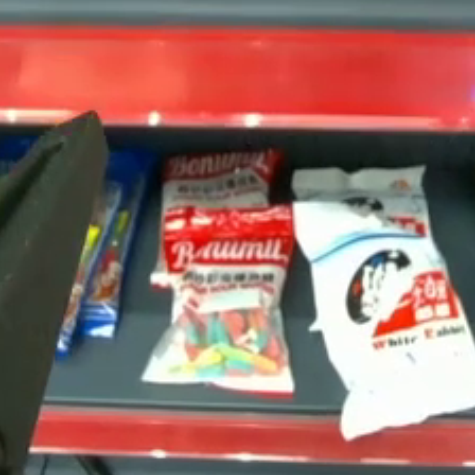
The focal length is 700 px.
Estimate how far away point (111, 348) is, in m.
0.57
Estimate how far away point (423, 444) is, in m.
0.54
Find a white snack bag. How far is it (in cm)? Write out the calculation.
Location: (395, 329)
Opposite edges: (315, 308), (447, 274)
Size in pixels = √((447 - 315)² + (308 - 274)²) = 136 px
Physical size ≈ 11.1 cm
Distance = focal length × physical size / size in pixels = 700 × 11.1 / 136 = 57.1 cm
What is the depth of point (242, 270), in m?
0.59
